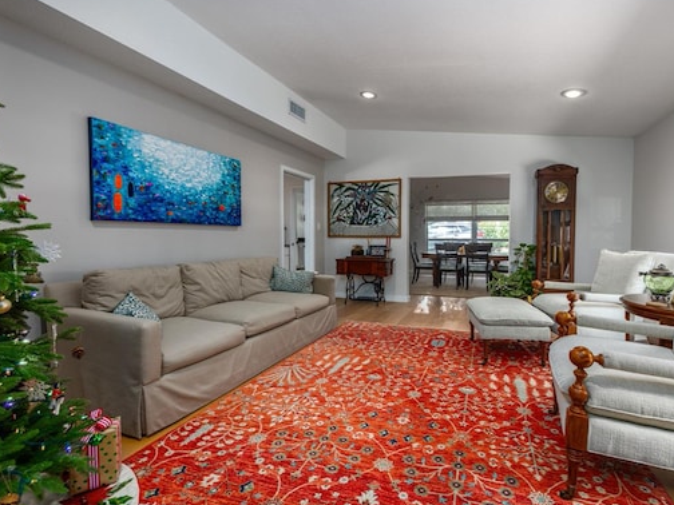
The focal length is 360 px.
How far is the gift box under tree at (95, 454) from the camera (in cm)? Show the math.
Edge pixels: (116, 417), (75, 495)
Physical size ≈ 32.1 cm
Size in the image = √((116 - 75)² + (495 - 417)²) = 88 px
Distance = focal length · physical size / size in the image = 360 · 32.1 / 88 = 131.3 cm
